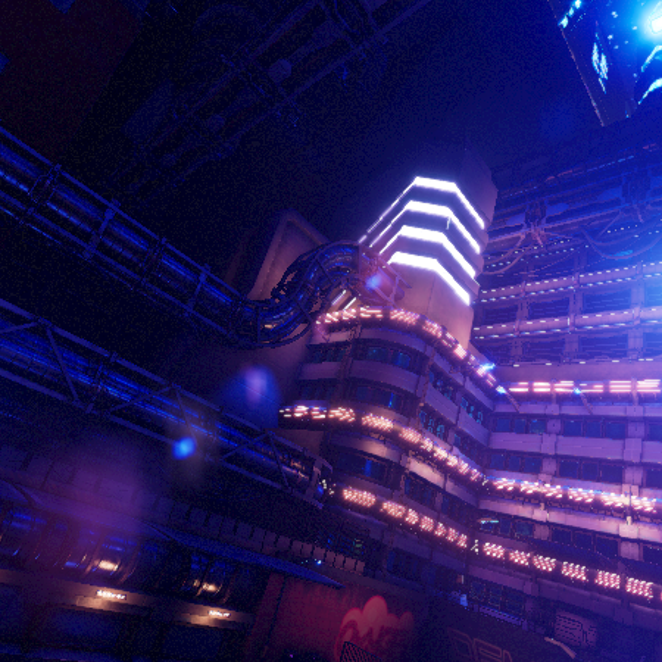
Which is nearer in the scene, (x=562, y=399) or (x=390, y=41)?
(x=562, y=399)

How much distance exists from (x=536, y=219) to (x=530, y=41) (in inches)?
1298

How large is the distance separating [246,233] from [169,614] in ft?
95.5

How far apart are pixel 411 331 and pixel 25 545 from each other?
82.9 ft

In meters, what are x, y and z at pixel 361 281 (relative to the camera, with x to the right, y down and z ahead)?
(1.92, -3.29, 32.80)

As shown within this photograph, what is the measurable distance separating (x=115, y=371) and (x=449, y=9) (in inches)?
2559

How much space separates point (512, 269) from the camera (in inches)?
2162

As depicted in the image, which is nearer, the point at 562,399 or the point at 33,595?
the point at 33,595

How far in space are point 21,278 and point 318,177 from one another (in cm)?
4295

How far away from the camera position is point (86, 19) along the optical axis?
29.8 metres

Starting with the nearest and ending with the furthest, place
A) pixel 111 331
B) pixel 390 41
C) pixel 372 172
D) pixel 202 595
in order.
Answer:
pixel 202 595
pixel 111 331
pixel 372 172
pixel 390 41

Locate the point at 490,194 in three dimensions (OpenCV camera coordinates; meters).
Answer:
(13.87, -11.89, 43.63)

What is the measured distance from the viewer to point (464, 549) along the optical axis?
3369 centimetres

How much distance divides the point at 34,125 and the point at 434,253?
90.8 feet

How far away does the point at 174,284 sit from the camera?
22.1 metres

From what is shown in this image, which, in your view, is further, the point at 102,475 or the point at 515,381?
the point at 515,381

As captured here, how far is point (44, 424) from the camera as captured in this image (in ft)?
53.6

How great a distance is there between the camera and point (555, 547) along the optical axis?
1159 inches

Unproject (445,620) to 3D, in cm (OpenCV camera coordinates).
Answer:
(692, 1788, 2887)

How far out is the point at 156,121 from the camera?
140 feet

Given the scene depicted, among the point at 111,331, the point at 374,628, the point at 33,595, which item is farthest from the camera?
the point at 111,331

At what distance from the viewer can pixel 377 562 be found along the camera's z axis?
27.6 m

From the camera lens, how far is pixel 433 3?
62166mm
